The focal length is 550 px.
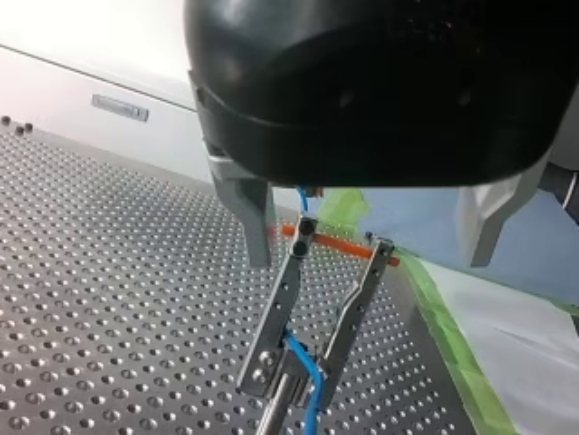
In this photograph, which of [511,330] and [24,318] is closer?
[24,318]

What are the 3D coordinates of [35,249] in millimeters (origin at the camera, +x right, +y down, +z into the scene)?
(-203, 26, 455)

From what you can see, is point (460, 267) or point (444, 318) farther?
point (460, 267)

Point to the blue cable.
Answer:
(317, 386)

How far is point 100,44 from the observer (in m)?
1.173

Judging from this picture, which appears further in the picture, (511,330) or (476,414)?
(511,330)

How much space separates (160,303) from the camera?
17.35 inches

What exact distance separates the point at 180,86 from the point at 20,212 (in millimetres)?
742

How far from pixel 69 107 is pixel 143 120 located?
0.500ft

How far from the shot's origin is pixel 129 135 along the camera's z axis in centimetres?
121.8

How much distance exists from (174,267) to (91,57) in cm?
82.8

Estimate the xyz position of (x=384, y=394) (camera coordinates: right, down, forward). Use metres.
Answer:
(0.072, 0.135, 0.412)

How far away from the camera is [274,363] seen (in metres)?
0.178

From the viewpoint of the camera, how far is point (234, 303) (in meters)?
0.475

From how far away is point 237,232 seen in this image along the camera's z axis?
65.2 cm

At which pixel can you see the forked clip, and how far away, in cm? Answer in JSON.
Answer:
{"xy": [283, 299], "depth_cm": 17.3}

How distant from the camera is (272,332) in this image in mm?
175

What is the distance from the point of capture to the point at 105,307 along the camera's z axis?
0.406 metres

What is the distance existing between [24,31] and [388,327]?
1.018 meters
